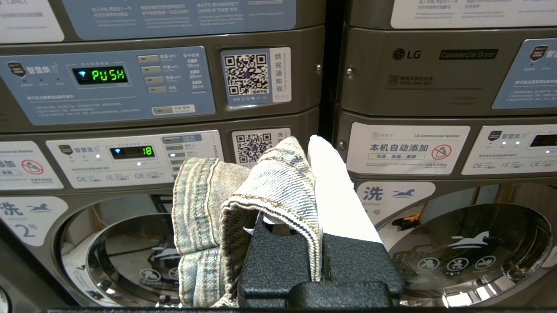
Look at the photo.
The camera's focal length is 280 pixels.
(1) Find the distance between the point at column 153, row 44 and the camera. Answer in centimeters.
Solution: The camera sees the point at column 153, row 44 at a depth of 37.0 cm.
(2) Depth reading at the point at column 512, row 264? Answer in centimeters.
Solution: The picture puts the point at column 512, row 264 at a depth of 72.6 cm.
(3) Camera distance of the point at column 501, row 200? Answer in centimeters.
Solution: The point at column 501, row 200 is at a depth of 57.2 cm.
(4) Is it the case that the point at column 320, row 17 is closer to the camera than the point at column 495, row 273? (yes/no)
Solution: Yes
(5) What's the z-distance of the point at column 152, row 102 from the camera? Answer in centimeters.
Solution: The depth of the point at column 152, row 102 is 41.8 cm.
